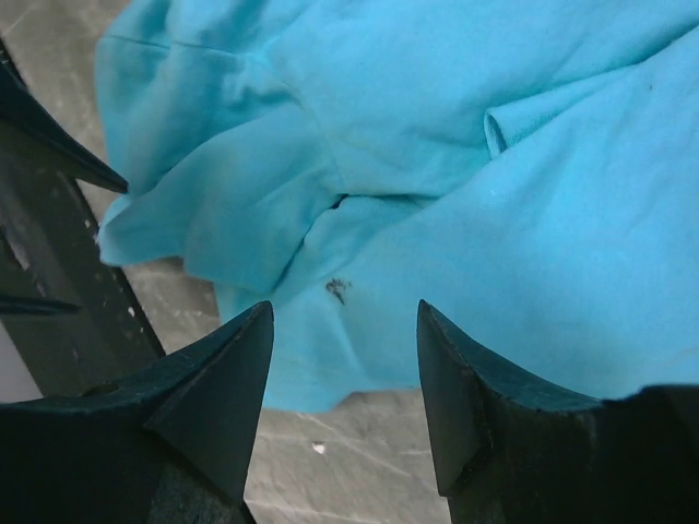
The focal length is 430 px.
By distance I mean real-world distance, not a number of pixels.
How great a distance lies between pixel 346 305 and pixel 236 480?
0.285 feet

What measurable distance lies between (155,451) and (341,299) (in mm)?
119

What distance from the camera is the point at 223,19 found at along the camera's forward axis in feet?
0.625

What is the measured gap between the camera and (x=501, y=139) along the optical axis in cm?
16.6

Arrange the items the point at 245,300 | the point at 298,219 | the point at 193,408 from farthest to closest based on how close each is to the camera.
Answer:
the point at 245,300 > the point at 298,219 > the point at 193,408

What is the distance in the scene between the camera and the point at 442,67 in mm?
165

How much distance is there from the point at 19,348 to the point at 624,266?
388mm

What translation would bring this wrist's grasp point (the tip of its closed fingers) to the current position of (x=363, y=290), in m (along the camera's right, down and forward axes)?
(0.007, -0.006, 0.028)

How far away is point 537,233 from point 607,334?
0.148 feet

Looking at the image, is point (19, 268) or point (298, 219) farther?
point (19, 268)

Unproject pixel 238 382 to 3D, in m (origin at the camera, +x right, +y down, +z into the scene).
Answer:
(-0.030, 0.031, 0.107)

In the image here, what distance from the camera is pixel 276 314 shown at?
20.6 centimetres

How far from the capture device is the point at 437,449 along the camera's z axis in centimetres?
10.8

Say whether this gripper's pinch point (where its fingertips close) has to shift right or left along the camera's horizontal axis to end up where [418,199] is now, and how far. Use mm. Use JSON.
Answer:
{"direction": "right", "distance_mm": 30}

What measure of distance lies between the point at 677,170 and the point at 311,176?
0.443 feet

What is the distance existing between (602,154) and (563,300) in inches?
2.15

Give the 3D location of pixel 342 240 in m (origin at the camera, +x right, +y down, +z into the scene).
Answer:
(-0.007, -0.008, 0.190)

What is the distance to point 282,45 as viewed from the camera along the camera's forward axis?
0.191 m

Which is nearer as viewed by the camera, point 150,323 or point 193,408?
point 193,408

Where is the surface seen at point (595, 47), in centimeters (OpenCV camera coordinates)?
(8.6, -7.7, 15.3)

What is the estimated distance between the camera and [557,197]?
157 mm

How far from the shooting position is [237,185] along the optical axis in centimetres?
20.1

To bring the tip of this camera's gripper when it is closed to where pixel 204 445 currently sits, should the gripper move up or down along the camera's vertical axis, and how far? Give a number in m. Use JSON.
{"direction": "down", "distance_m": 0.018}

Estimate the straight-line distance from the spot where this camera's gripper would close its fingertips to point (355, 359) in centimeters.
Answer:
4.8

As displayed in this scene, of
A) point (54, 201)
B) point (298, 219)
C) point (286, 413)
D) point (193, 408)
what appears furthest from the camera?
point (54, 201)

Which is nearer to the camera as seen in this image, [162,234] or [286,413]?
[162,234]

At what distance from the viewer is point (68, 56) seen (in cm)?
25.6
